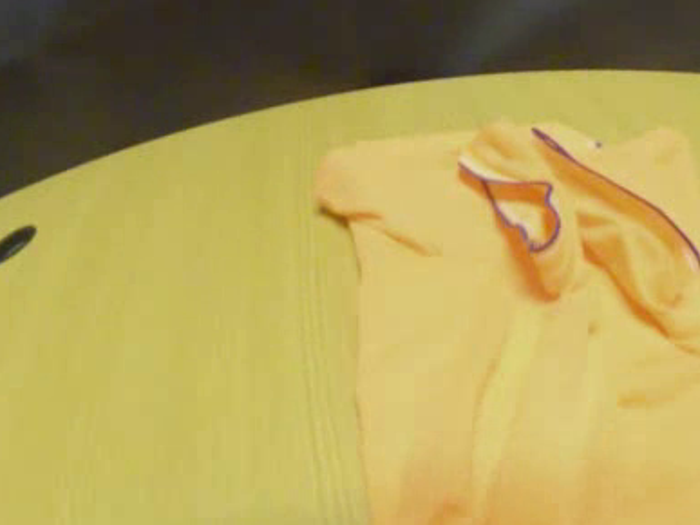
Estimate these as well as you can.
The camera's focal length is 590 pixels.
Prompt: Distance of the spot at pixel (x=657, y=210) from camera < 0.2 m?
Response: no

Prompt: 0.3 m: is the spot at pixel (x=688, y=397) farther than that from the camera?
Response: no

Prompt: Estimate the distance between the camera and the spot at pixel (x=576, y=384).
Response: approx. 0.211 m

Prompt: The wooden table at (x=75, y=489) is further than the orange shirt at (x=581, y=489) by how much?
Response: approx. 0.050 m

Prompt: Range to the spot at pixel (x=149, y=162)?
Response: approx. 0.527 m

Prompt: Can you tell how far the spot at pixel (x=187, y=426) is from the camera?
Response: approx. 0.240 m

Prompt: What distance is the spot at pixel (x=438, y=312) from the camera at?
Response: approx. 0.262 m

Prompt: Estimate the true distance between the orange shirt at (x=581, y=489) and the wooden table at (x=75, y=489).
Response: approx. 0.217 m

